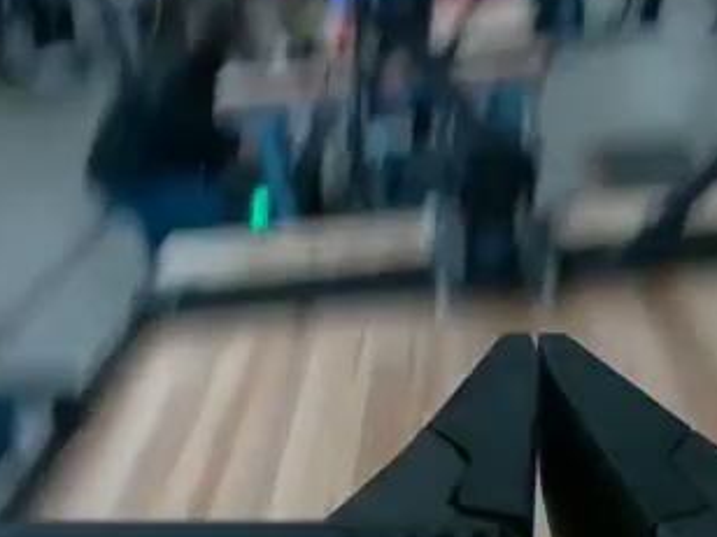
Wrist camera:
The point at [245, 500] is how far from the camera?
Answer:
I'd say 57.5 centimeters.
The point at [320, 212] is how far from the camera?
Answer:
I'd say 194.1 centimeters.
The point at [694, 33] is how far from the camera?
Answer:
I'd say 397.8 centimeters.
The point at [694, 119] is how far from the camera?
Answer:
I'd say 298.6 centimeters.
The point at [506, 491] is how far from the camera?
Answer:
I'd say 6.1 centimeters.
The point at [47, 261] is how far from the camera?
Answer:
I'd say 333.5 centimeters.
